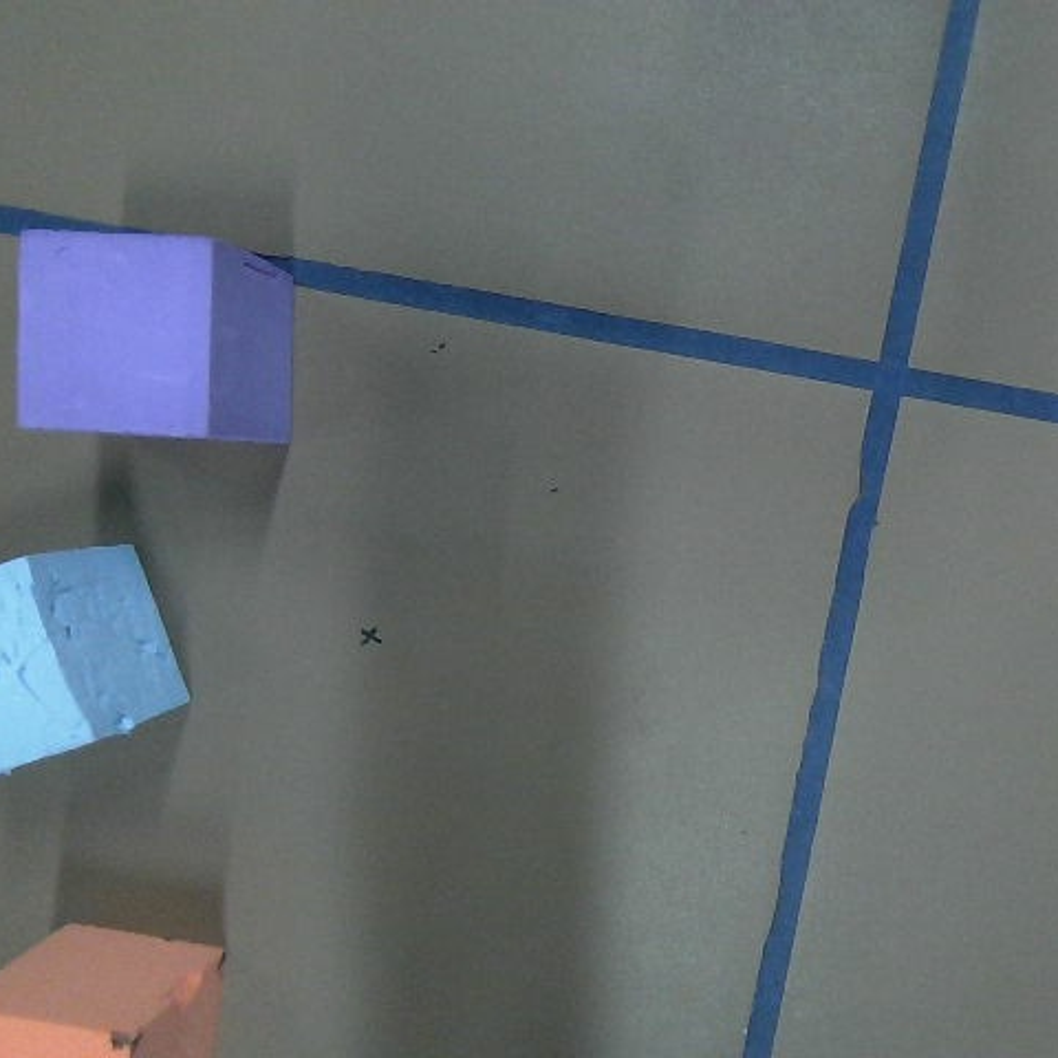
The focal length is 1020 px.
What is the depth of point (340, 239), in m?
0.358
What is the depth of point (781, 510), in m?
0.358
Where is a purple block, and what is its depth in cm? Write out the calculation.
Pixel: (159, 336)
Endpoints: (151, 435), (159, 237)
Size in the image = √((159 - 151)² + (435 - 237)²) = 198 px
Actual size ≈ 5.8 cm
Depth = focal length × actual size / size in the image = 1020 × 5.8 / 198 = 29.9 cm
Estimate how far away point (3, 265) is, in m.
0.362
